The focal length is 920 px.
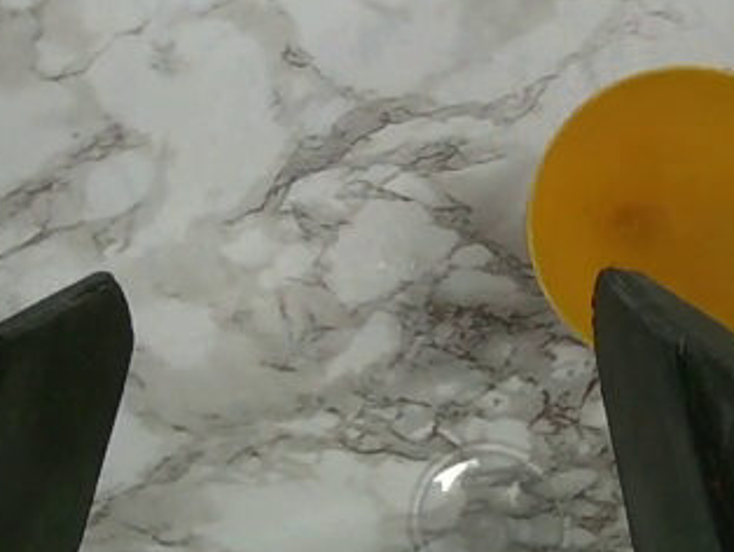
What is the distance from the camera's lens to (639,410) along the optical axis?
0.405 feet

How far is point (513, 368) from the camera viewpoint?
0.401 m

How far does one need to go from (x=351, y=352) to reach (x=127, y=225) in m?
0.117

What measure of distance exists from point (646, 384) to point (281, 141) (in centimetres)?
30.9

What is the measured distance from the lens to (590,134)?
240 millimetres

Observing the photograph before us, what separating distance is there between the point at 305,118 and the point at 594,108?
0.197m

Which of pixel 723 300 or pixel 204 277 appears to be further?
pixel 204 277

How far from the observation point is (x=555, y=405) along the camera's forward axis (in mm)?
400

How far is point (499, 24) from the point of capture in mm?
393

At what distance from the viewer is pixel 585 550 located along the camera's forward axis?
40.2 centimetres

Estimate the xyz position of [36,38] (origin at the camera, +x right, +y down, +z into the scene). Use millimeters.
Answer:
(-154, -111, 423)

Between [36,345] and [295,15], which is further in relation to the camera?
[295,15]

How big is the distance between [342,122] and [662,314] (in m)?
0.299

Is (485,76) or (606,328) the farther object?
(485,76)

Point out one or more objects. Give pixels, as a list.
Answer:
- orange glass (697, 214)

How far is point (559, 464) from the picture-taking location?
1.315 feet

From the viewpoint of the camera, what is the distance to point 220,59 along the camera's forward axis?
411 millimetres

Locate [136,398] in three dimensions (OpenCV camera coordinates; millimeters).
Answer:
(-104, 54, 426)
